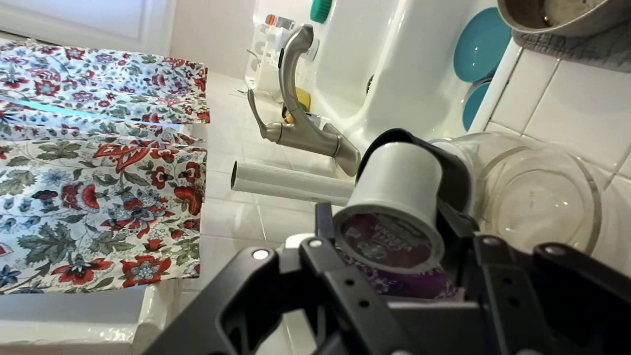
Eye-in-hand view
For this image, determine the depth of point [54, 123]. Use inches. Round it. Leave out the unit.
21
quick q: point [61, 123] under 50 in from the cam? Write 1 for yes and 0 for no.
1
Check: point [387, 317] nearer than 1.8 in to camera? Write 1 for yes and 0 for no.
0
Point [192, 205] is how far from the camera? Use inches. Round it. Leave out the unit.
16
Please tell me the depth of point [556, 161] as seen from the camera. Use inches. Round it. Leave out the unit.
14
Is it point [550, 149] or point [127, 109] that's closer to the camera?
point [550, 149]
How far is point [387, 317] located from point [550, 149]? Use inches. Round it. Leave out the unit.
15
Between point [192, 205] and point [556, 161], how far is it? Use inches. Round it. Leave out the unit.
15
